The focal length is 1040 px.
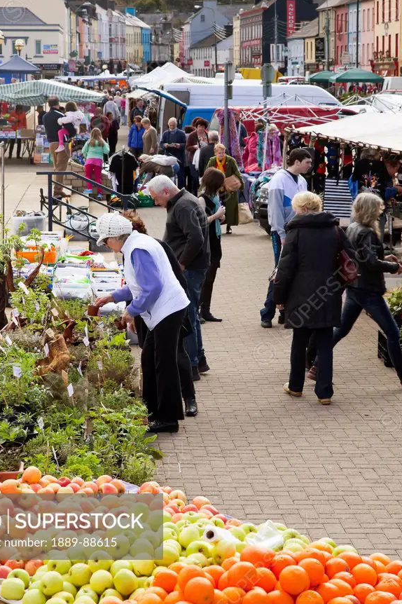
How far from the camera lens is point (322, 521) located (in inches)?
245

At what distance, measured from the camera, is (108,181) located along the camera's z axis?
23.1 metres

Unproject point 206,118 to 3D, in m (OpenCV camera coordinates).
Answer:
(0.15, -4.62, 26.23)

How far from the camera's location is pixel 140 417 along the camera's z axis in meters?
7.34

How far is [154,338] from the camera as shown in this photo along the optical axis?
25.2 feet

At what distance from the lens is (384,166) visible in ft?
46.4

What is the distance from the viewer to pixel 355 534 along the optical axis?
19.9 ft

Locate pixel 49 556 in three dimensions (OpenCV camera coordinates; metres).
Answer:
(-0.62, 1.04, 4.29)

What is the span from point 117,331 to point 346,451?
2690 mm

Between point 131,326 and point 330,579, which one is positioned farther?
point 131,326

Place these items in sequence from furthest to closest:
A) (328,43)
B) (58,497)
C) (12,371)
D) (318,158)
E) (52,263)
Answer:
(328,43), (318,158), (52,263), (12,371), (58,497)

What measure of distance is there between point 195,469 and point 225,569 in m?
3.09

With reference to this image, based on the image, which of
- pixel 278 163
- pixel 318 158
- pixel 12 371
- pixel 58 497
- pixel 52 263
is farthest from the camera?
pixel 278 163

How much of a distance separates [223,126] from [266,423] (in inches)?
628

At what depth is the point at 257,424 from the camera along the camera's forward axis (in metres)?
8.27

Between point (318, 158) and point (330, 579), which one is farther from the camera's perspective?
point (318, 158)

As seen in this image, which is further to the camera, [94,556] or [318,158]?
[318,158]

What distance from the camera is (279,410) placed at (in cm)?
864

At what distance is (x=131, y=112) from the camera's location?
3758cm

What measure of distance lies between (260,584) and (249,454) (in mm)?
3595

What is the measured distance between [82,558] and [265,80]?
21.7m

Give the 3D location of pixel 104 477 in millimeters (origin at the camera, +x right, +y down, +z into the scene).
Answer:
(-466, 844, 5022)

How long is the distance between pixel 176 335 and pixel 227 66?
14.8m
